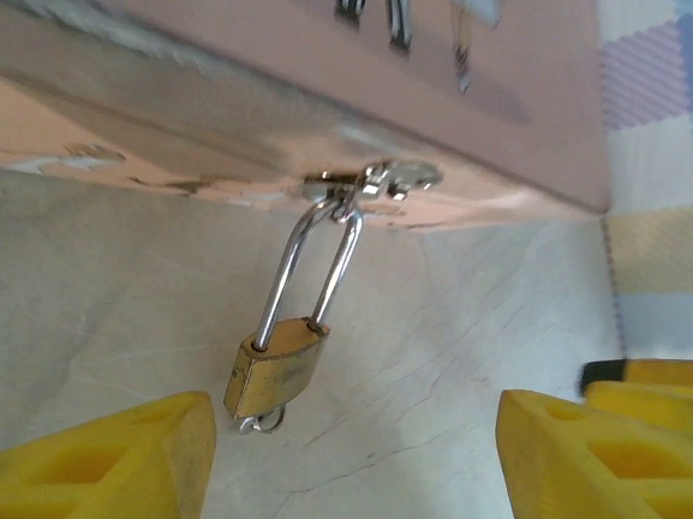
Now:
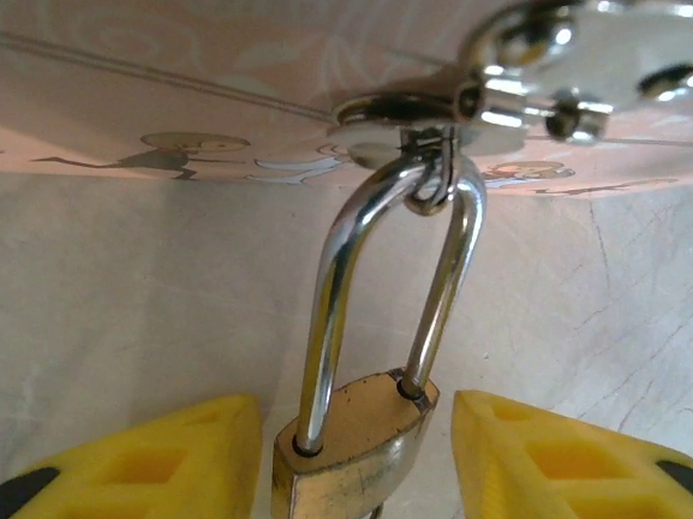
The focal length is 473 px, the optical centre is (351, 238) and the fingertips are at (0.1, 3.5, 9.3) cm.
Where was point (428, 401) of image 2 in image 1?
[323, 333]
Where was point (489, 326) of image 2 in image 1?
[355, 308]
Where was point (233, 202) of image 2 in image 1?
[208, 213]
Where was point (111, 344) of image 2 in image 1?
[131, 293]
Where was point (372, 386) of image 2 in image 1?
[293, 324]
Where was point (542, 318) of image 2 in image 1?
[387, 308]
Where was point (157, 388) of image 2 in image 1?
[156, 324]
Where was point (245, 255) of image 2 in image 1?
[212, 246]
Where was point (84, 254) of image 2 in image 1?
[120, 236]
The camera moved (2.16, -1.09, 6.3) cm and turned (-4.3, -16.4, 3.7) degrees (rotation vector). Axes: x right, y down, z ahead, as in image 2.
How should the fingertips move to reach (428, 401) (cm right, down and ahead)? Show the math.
Same point in image 1: (323, 333)
Lens distortion: small
Corrected for the turn = (323, 333) rotated by (4.3, 16.4, -3.7) degrees = (465, 296)
Shift in y = 296 - 401 = -105 px
Pixels from centre = 296 - 238 = 58 px
Depth = (focal length * move down - pixels from centre * move ahead) / shift = (473 * (-1.09) - 58 * 6.3) / (-105) = (-515.57 - 365.4) / (-105) = -880.97 / (-105) = 8.4 cm
Right of the camera = (x - centre x) * depth / focal length = (428 - 351) * 8.4 / 473 = 1.4 cm
Down from the camera = (y - centre y) * depth / focal length = (401 - 238) * 8.4 / 473 = 2.9 cm
Offset = (right, down, depth) - fingertips = (1.4, 2.9, 8.4) - (0.1, 3.5, 9.3) = (1.3, -0.6, -0.9) cm
Between the fingers? yes
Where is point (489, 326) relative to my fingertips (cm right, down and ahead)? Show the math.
Same point in image 1: (355, 308)
Lens distortion: small
Corrected for the turn = (355, 308) rotated by (4.3, 16.4, -3.7) degrees = (498, 269)
Shift in y = 269 - 326 = -57 px
Pixels from centre = 269 - 238 = 31 px
Depth = (focal length * move down - pixels from centre * move ahead) / shift = (473 * (-1.09) - 31 * 6.3) / (-57) = (-515.57 - 195.3) / (-57) = -710.87 / (-57) = 12.5 cm
Right of the camera = (x - centre x) * depth / focal length = (489 - 351) * 12.5 / 473 = 3.6 cm
Down from the camera = (y - centre y) * depth / focal length = (326 - 238) * 12.5 / 473 = 2.3 cm
Offset = (right, down, depth) - fingertips = (3.6, 2.3, 12.5) - (0.1, 3.5, 9.3) = (3.5, -1.2, 3.2) cm
Between the fingers? no
